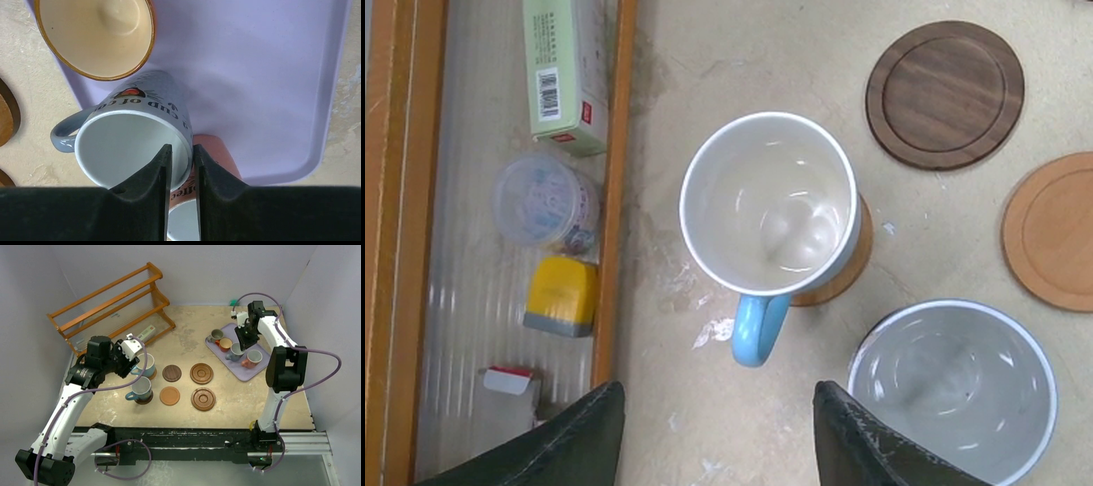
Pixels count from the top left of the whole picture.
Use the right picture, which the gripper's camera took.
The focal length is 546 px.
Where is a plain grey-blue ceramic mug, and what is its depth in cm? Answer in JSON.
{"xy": [954, 386], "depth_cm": 31.2}
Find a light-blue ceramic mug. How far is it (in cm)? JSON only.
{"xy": [769, 206], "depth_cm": 33.9}
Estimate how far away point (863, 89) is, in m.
0.342
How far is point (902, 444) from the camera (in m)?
0.097
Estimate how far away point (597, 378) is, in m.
0.357
